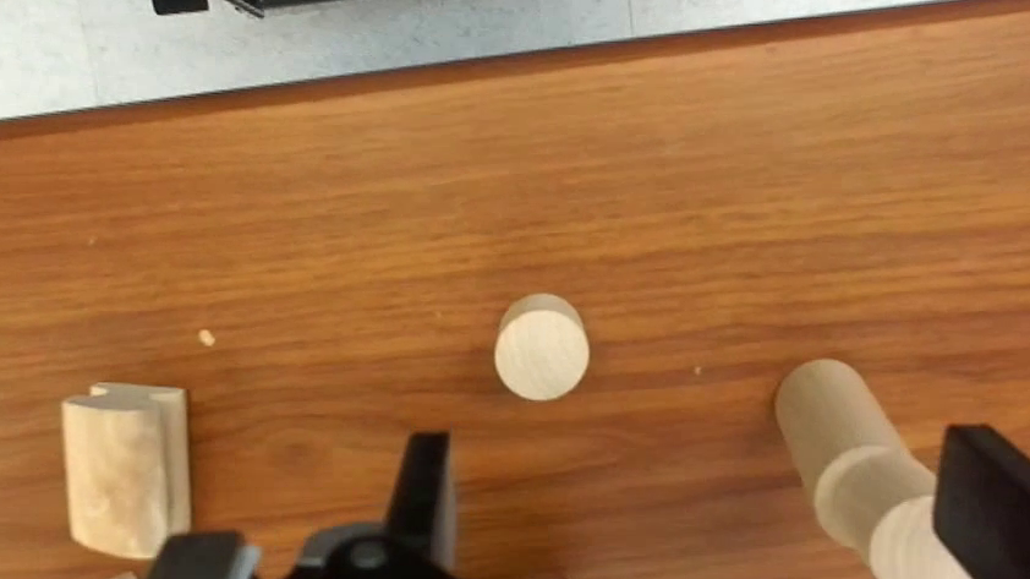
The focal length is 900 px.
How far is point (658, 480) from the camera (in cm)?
32.0
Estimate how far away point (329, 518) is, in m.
0.325
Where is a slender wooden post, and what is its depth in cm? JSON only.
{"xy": [866, 481], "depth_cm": 24.0}
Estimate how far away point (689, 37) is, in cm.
28.9
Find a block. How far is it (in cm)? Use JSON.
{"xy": [543, 351], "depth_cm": 27.5}
